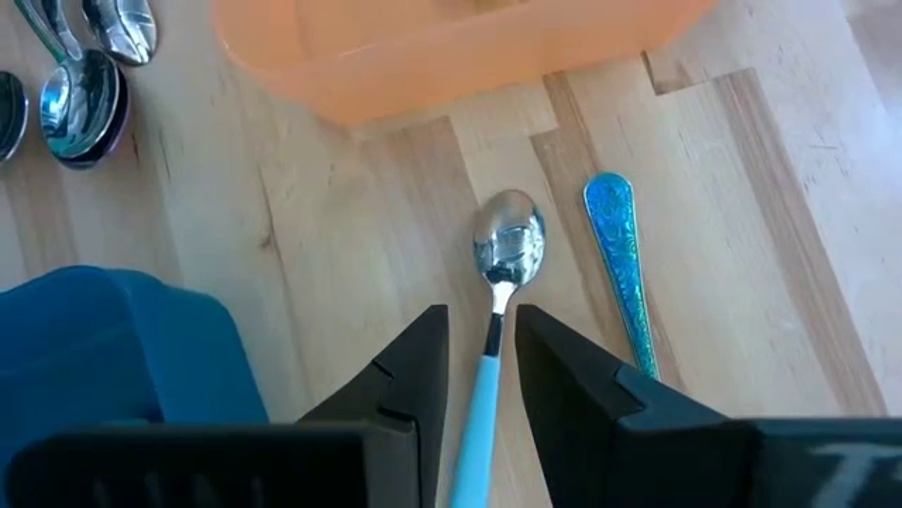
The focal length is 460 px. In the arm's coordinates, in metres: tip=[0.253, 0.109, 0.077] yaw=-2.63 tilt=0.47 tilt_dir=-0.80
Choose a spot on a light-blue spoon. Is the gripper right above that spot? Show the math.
Light-blue spoon: pixel (502, 282)
Going straight down, the gripper lands at: (501, 315)
Error right in the image: about 0.001 m
Error up in the image: about 0.013 m
Image right, in the arm's axes = (cos(yaw), sin(yaw)) = (cos(-2.63), sin(-2.63)) = (-0.872, -0.490)
Image up, in the arm's axes = (-sin(yaw), cos(yaw)) = (0.490, -0.872)
Move = error right * image right + error up * image up = 0.001 * (-0.872, -0.490) + 0.013 * (0.490, -0.872) = (0.005, -0.012) m
Target = tip + move = (0.253, 0.109) + (0.005, -0.012) = (0.258, 0.097) m
Distance to move = sqrt(0.005^2 + (-0.012)^2) = 0.013 m
Lined up (within 0.02 m)? 0.013 < 0.02, so yes
